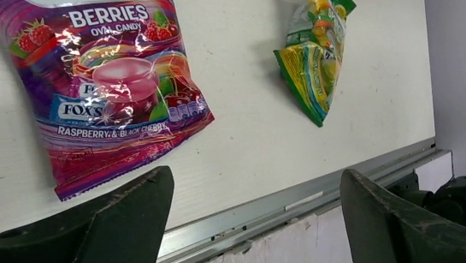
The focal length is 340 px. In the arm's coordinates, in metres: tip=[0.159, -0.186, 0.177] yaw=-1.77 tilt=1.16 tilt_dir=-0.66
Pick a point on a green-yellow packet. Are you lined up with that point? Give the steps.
Green-yellow packet: pixel (310, 57)
Spot straight below the gripper: (124, 170)
Error right in the image ≈ 0.179 m
Error up in the image ≈ 0.119 m
Image right, in the arm's axes = (cos(yaw), sin(yaw)) = (cos(-1.77), sin(-1.77)) = (-0.198, -0.980)
Image up, in the arm's axes = (-sin(yaw), cos(yaw)) = (0.980, -0.198)
Move = error right × image right + error up × image up = 0.179 × (-0.198, -0.980) + 0.119 × (0.980, -0.198) = (0.081, -0.199) m
Target = tip + move = (0.159, -0.186) + (0.081, -0.199) = (0.240, -0.385) m
Length of the move = √(0.081² + (-0.199)²) = 0.215 m
Lined up (within 0.02 m)? 0.215 ≥ 0.02, so no
